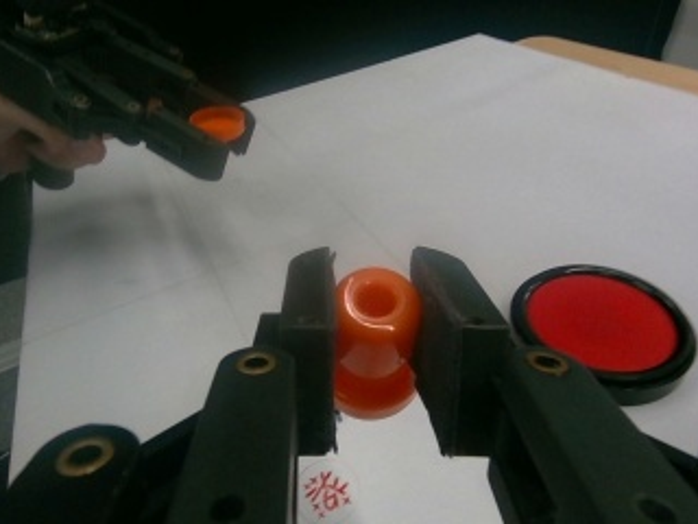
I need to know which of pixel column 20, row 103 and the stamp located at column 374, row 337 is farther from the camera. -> pixel column 20, row 103
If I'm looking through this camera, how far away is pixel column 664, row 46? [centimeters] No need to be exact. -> 148 centimeters
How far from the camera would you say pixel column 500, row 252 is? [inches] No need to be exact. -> 10 inches
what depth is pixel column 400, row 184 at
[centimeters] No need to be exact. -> 33 centimeters
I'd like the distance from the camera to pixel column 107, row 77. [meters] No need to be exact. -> 0.25 meters
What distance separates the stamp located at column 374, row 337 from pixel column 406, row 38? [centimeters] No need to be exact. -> 75 centimeters
